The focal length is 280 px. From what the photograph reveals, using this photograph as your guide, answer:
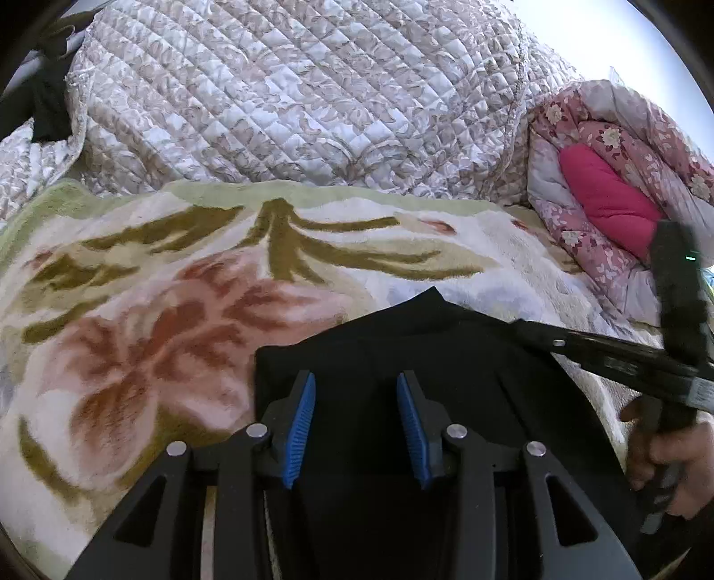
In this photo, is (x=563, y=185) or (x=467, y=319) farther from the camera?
(x=563, y=185)

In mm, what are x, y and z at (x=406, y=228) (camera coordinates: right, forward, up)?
(60, 290, 87)

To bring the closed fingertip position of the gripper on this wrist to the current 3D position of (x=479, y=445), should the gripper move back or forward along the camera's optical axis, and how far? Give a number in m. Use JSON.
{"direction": "back", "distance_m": 0.062}

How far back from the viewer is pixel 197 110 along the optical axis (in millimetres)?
273

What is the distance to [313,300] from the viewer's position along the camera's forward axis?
0.210m

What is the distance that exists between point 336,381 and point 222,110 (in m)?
0.395

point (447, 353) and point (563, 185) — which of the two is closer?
point (447, 353)

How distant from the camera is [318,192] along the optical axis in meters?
0.342

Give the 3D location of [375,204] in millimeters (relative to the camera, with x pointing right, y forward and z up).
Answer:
(28, 322, 126)

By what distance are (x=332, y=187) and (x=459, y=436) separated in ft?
1.172

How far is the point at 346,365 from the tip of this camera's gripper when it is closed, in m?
0.008

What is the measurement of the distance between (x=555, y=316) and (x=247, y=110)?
1.570 feet

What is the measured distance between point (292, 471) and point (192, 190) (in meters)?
0.345

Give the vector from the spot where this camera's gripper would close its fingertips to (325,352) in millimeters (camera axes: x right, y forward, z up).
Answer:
(-14, 10, 11)

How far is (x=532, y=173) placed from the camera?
16.96 inches

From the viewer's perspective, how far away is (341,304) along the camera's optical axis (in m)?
0.207

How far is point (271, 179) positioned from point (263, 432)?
38.3 cm

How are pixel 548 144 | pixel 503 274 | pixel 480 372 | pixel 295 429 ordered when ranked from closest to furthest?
1. pixel 295 429
2. pixel 480 372
3. pixel 503 274
4. pixel 548 144

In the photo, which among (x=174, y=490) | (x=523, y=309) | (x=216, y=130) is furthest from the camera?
(x=216, y=130)

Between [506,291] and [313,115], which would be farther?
[313,115]

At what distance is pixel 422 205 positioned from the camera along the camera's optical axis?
38.0 centimetres

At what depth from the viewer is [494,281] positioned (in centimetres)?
25.5

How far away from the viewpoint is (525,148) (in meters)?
0.414

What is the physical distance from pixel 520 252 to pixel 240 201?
1.201 ft

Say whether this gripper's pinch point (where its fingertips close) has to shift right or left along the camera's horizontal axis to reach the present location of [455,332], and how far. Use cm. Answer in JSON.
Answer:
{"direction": "right", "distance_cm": 6.3}

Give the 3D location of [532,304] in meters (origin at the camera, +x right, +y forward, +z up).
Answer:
(0.191, 0.247, 0.003)

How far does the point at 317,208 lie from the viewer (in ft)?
1.028
